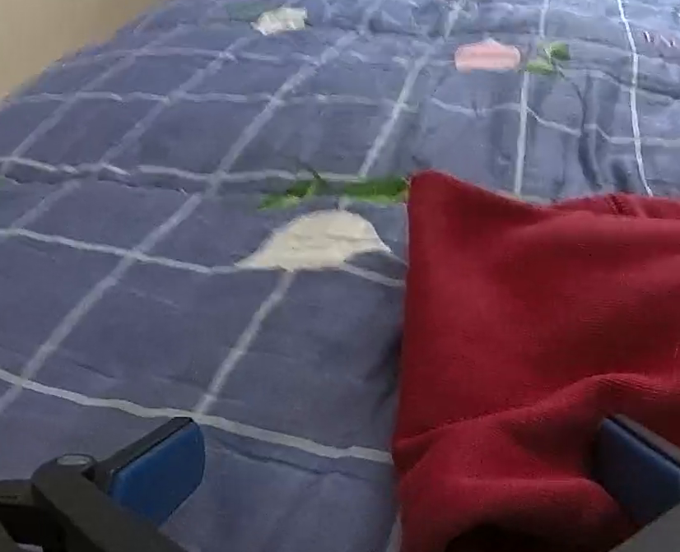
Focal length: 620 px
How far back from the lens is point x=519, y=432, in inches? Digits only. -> 5.2
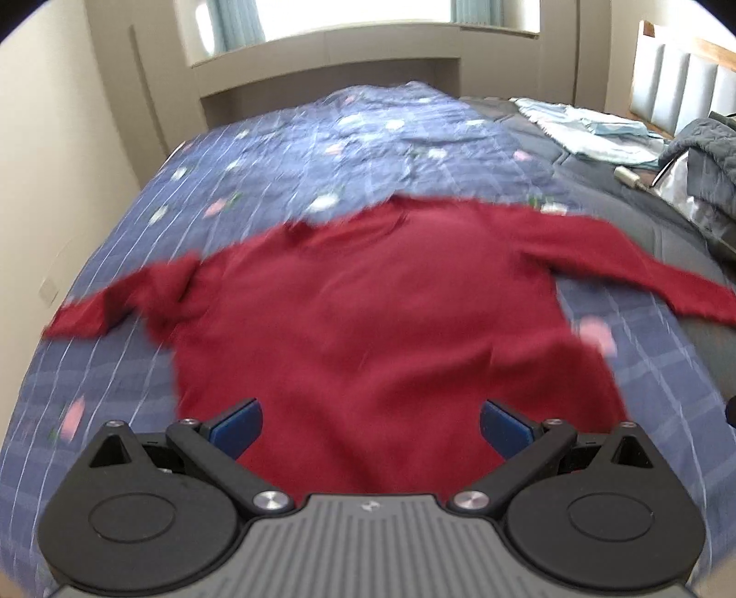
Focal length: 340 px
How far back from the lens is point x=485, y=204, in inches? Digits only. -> 17.6
